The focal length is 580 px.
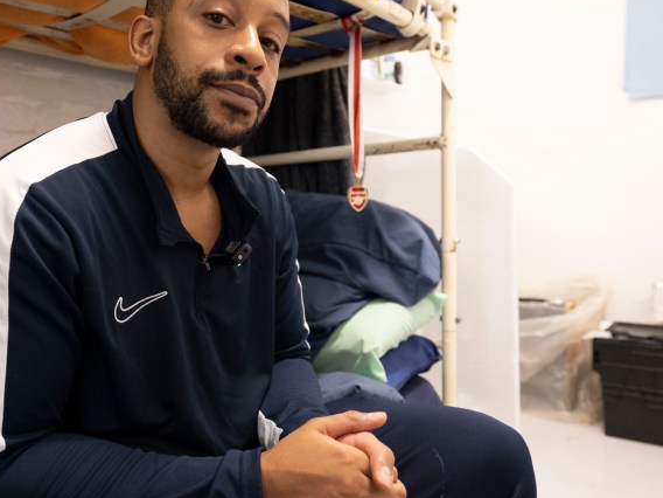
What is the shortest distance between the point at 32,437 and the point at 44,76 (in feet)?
4.51

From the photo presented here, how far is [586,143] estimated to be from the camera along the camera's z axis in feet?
9.93

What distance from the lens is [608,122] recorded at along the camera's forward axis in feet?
9.78

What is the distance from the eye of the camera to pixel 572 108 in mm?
3057

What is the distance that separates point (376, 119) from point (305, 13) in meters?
0.98

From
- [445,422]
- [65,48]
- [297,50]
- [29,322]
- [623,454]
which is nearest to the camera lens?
[29,322]

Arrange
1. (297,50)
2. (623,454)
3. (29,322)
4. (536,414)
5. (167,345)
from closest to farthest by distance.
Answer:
(29,322) < (167,345) < (297,50) < (623,454) < (536,414)

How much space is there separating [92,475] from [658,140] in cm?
296

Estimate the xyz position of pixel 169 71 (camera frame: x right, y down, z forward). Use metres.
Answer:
(-0.24, -0.26, 0.83)

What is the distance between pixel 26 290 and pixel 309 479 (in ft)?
1.30

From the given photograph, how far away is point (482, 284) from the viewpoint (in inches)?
76.5

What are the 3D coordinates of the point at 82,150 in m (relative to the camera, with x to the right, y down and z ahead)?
(-0.35, -0.14, 0.76)

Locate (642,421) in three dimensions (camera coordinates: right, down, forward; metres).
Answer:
(1.17, 0.66, 2.42)

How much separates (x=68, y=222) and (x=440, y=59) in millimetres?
1348

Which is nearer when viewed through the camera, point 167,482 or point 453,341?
point 167,482

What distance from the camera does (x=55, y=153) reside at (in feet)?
2.40

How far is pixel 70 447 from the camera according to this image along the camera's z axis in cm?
65

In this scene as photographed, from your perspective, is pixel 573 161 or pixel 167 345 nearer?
pixel 167 345

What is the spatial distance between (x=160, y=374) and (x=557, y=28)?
2.95 m

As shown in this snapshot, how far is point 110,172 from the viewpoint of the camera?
768mm

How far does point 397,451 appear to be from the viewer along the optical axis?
889mm

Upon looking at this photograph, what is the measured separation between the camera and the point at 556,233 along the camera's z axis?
309 cm

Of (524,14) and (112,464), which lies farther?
(524,14)
